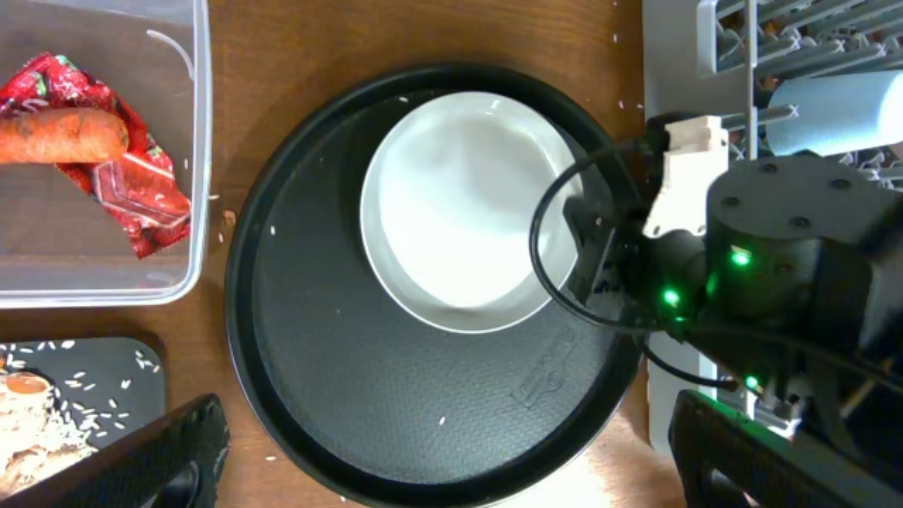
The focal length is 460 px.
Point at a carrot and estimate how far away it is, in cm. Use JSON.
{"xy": [76, 134], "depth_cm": 26.5}
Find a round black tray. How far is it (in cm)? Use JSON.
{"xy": [425, 416], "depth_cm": 37.8}
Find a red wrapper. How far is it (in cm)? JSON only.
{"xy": [130, 184], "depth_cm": 29.2}
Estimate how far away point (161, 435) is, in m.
0.075
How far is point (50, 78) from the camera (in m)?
0.272
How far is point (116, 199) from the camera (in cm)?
29.0
